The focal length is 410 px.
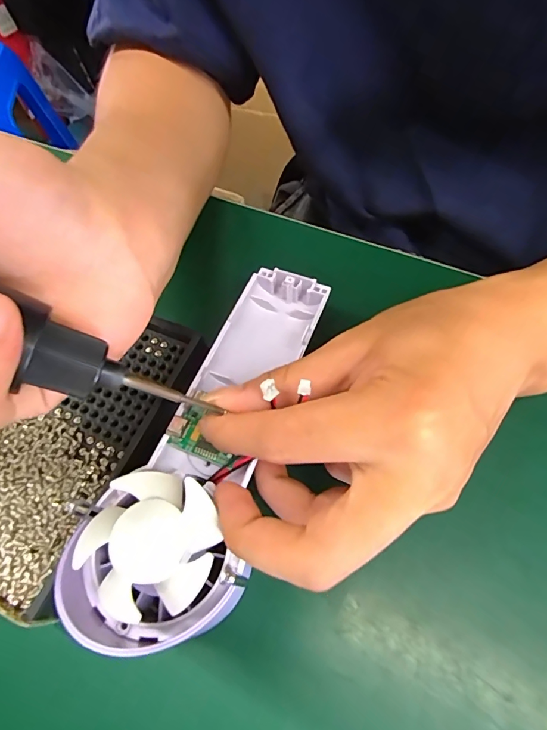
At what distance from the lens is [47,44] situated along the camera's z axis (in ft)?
4.00

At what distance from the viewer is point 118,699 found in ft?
1.61

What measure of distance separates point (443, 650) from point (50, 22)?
154.6 centimetres

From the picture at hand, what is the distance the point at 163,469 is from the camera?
177mm

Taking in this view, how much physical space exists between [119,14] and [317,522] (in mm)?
310

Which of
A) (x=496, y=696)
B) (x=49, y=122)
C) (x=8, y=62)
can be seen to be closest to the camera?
(x=496, y=696)

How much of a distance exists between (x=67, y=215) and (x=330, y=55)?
0.666ft

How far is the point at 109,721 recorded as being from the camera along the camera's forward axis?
47.7cm

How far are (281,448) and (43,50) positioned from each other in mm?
1631

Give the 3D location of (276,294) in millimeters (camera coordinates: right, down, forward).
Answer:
(2, -39, 229)

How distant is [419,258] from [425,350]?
0.431 ft

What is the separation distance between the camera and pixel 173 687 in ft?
1.69

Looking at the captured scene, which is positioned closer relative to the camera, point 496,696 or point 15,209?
point 15,209

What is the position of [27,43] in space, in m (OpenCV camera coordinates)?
(-0.727, -0.949, 1.219)

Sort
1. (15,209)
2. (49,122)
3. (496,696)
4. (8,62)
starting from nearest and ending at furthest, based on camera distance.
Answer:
(15,209) → (496,696) → (8,62) → (49,122)

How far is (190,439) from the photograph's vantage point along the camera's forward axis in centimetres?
17.8

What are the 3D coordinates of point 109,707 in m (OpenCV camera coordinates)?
(-0.193, 0.402, 0.485)

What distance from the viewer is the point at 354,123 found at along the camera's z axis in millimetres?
272

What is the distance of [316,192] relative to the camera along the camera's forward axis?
0.39 m

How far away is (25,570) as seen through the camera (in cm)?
16.7

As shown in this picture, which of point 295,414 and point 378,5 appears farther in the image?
point 378,5

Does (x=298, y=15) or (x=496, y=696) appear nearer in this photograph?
(x=496, y=696)

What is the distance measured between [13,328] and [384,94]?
0.25 metres
